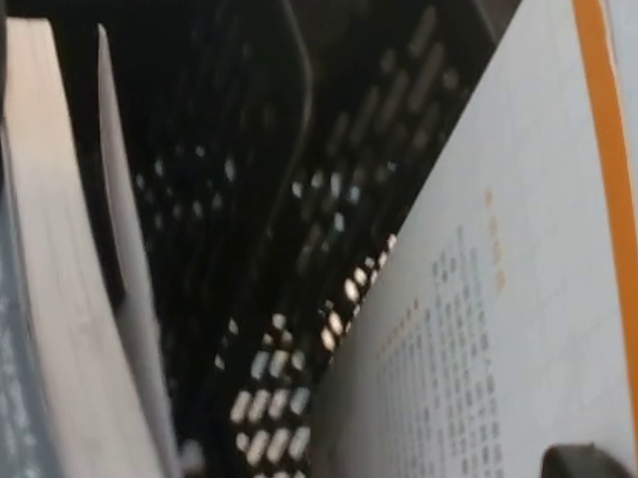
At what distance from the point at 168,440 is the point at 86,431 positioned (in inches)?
0.63

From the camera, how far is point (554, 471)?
0.106 metres

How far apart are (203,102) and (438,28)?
9.3 centimetres

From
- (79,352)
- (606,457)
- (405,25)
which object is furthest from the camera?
(405,25)

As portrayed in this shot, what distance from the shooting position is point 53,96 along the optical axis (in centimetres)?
22.0

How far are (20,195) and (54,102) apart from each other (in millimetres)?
30

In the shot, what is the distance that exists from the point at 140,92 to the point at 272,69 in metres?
0.084

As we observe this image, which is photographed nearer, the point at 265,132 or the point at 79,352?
the point at 79,352

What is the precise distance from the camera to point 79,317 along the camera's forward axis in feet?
0.627

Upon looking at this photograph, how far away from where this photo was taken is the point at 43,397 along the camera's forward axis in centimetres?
18.1

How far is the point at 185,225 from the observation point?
0.316 metres

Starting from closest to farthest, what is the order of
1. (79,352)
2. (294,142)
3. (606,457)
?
1. (606,457)
2. (79,352)
3. (294,142)

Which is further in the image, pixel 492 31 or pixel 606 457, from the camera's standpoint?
pixel 492 31

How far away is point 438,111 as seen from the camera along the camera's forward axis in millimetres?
348

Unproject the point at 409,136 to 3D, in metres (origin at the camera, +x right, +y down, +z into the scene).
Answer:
(0.035, -0.040, 0.362)

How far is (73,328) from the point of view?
189 mm

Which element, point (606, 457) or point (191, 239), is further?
point (191, 239)

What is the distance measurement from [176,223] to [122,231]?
0.111 m

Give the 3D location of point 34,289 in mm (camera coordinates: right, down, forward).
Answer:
(-59, 11, 191)

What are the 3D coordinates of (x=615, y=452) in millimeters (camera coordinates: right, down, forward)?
(35, 25, 110)

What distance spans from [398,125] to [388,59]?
0.084 feet

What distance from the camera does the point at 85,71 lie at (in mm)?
322

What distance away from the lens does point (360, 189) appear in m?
0.387
